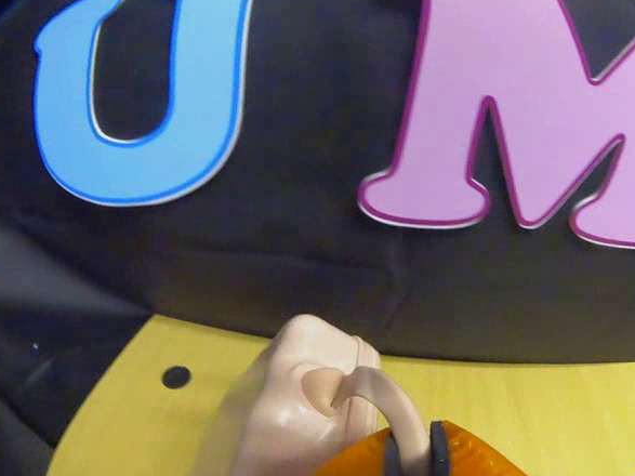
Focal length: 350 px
Depth comparison between the spot at pixel (544, 143) and the spot at pixel (614, 259): which is farther?
A) the spot at pixel (544, 143)
B) the spot at pixel (614, 259)
B
depth check: the spot at pixel (201, 160) vs the spot at pixel (428, 65), which is farther
A) the spot at pixel (201, 160)
B) the spot at pixel (428, 65)
A
between the spot at pixel (124, 251) and the spot at pixel (605, 213) which is further from camera
A) the spot at pixel (124, 251)
B) the spot at pixel (605, 213)
A
Q: distance between the spot at pixel (614, 259) and the spot at pixel (201, 160)?
A) 1.534 m
B) 0.464 m
C) 2.790 m
D) 0.843 m
B
distance the spot at pixel (605, 213) and the spot at pixel (428, 65)
A) 0.053 m
B) 0.146 m
C) 0.242 m
D) 0.088 m
C
Can you measure the spot at pixel (544, 143) to the spot at pixel (124, 251)?
A) 0.540 m
B) 1.079 m
A
